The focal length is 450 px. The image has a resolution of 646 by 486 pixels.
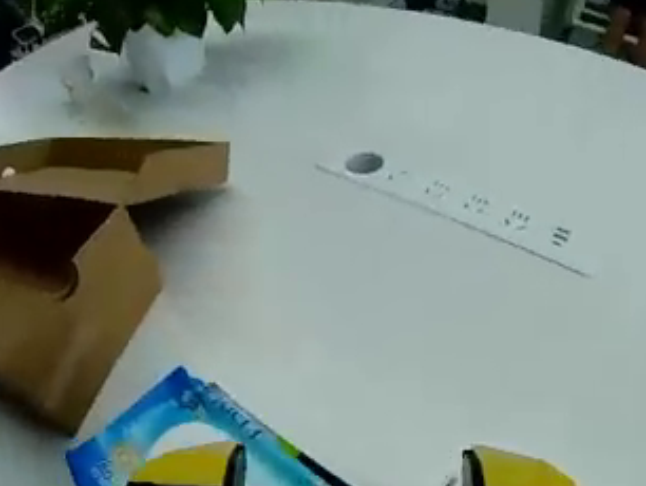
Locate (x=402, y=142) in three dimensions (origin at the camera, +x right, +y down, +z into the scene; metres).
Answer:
(0.090, -0.115, 0.498)

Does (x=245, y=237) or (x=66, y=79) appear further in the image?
(x=66, y=79)

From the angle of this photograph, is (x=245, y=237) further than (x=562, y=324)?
Yes

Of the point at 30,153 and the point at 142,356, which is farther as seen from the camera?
the point at 30,153

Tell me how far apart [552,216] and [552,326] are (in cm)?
13.0

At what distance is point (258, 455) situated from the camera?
0.221m

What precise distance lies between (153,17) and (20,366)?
0.523m

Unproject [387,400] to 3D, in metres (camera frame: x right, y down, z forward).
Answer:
(0.041, 0.102, 0.276)

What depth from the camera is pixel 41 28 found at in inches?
160.00

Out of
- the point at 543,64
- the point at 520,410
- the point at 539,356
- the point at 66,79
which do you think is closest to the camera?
the point at 520,410

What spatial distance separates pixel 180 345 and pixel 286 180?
214 millimetres

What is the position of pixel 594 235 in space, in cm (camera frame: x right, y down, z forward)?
(24.9, -0.7, 35.8)

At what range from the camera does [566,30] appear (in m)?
2.620

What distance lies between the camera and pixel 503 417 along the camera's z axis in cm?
25.3

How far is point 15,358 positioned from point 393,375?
0.807ft

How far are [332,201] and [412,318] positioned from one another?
6.15 inches

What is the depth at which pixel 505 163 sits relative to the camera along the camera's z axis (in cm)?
45.0

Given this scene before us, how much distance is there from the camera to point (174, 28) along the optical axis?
58.8cm

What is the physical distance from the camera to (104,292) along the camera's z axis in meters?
0.296

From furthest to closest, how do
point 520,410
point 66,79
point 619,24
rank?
point 619,24
point 66,79
point 520,410

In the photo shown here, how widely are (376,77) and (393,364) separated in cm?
48.9

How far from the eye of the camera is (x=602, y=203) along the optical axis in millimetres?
387

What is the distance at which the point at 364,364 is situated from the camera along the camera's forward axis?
0.978ft
